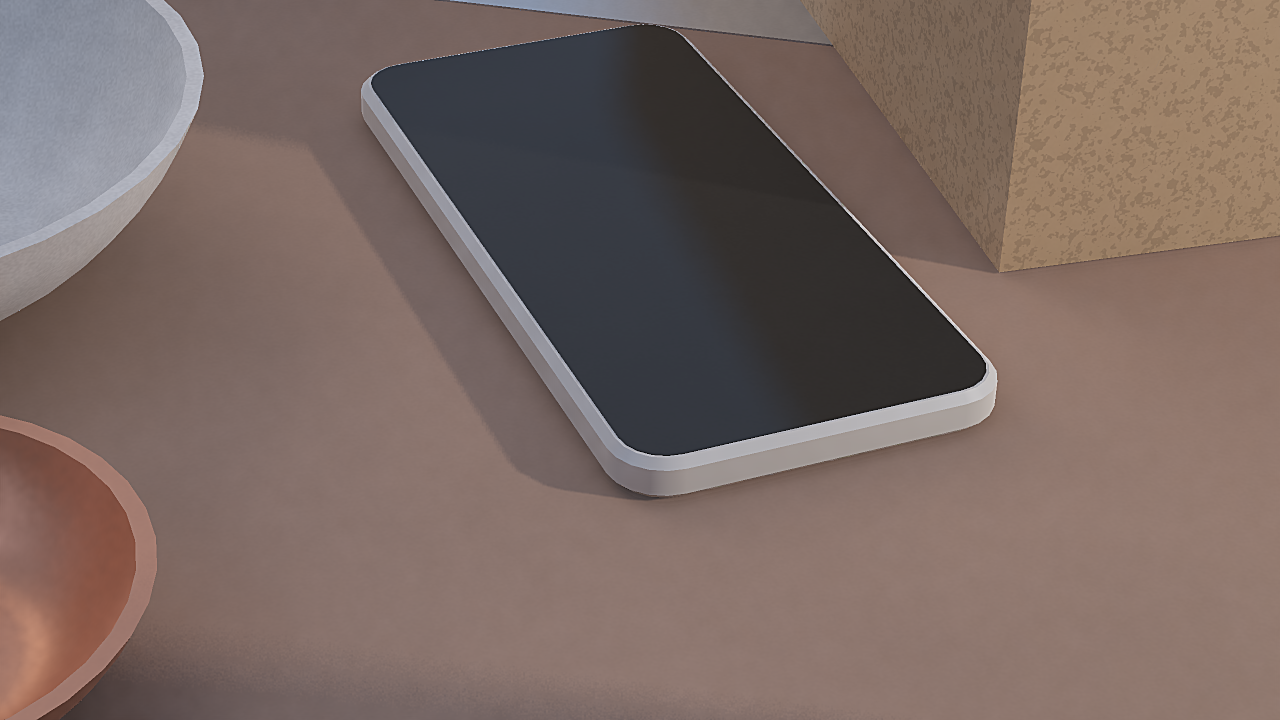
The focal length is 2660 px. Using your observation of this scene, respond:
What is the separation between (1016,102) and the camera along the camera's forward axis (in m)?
0.474

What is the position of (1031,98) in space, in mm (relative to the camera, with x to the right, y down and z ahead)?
(70, -47, 473)

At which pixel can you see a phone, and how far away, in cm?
(671, 261), 47.8 cm

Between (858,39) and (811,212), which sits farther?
(858,39)

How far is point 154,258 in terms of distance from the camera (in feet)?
1.607

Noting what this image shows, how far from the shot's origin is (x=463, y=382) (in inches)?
18.07

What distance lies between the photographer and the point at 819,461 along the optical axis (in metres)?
0.439

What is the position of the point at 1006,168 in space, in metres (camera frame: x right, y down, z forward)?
(0.067, -0.035, 0.483)

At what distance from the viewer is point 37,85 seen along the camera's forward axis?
1.677 feet

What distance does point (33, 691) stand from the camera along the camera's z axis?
382 mm

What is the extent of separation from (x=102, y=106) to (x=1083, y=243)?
185 mm

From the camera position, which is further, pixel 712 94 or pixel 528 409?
pixel 712 94

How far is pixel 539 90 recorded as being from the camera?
531 millimetres

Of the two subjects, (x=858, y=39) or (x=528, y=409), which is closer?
(x=528, y=409)

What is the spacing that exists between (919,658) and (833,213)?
0.118 m

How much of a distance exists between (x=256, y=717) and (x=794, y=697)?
79 millimetres

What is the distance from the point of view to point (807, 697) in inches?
15.47

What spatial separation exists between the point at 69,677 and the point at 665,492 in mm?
109
